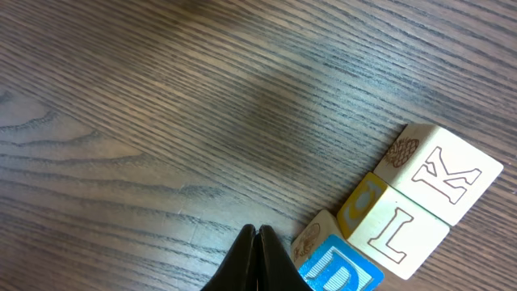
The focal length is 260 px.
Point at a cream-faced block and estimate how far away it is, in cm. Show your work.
Pixel: (433, 166)
Endpoints: (416, 202), (459, 138)
Span in pixels = √((459 − 416)² + (202 − 138)²) = 77 px
Actual span ≈ 3.0 cm
Distance from the camera = focal length × actual span ÷ span in pixels = 260 × 3.0 ÷ 77 = 10.1 cm
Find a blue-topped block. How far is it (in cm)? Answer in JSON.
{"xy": [336, 270], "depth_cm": 11.2}
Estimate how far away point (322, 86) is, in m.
0.13
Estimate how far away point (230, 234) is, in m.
0.15
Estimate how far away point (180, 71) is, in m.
0.14
